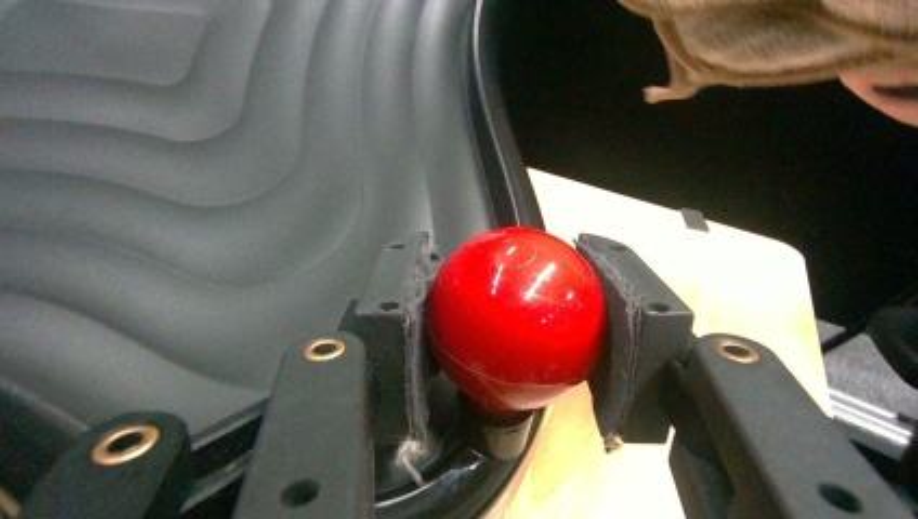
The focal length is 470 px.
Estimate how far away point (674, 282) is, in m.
0.366
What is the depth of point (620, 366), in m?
0.080
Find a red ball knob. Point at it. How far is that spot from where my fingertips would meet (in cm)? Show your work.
Where the fingertips would meet: at (499, 291), depth ≈ 11.4 cm
Red ball knob: at (516, 316), depth ≈ 8.0 cm
Ahead = object depth - fingertip depth = 8.0 - 11.4 = -3.4 cm
Right of the fingertips ≈ 0.0 cm
Down from the fingertips ≈ 0.2 cm
Straight-line distance = sqrt(ahead^2 + right^2 + down^2) = sqrt((-3.4)^2 + 0.0^2 + 0.2^2) = 3.4 cm
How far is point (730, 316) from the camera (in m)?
0.334
